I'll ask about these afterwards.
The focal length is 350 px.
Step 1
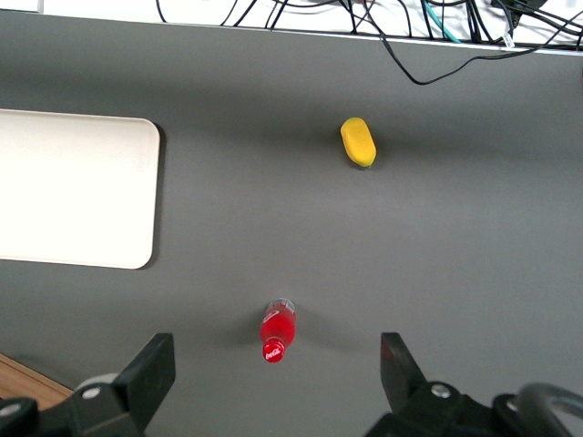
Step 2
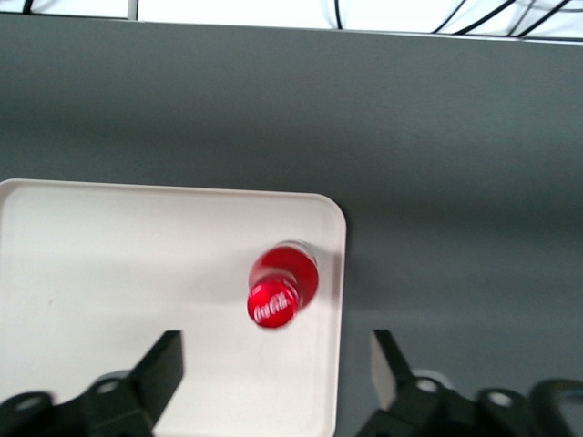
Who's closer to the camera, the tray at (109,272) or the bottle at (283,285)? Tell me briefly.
The closer one is the bottle.
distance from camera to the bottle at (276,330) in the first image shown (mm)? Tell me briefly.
It's 486 millimeters away.
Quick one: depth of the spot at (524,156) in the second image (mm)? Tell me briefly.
Estimated at 364 millimeters.
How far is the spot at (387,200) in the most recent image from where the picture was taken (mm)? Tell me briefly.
Approximately 365 millimeters.
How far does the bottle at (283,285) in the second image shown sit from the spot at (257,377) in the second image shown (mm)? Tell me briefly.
I'd say 220 millimeters.
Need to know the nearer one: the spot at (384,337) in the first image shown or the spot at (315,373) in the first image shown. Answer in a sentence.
The spot at (384,337) in the first image shown is closest.
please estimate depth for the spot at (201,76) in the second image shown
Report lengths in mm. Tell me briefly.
Somewhere near 368 millimeters.
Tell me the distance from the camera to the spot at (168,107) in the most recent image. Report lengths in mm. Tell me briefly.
Estimated at 368 millimeters.
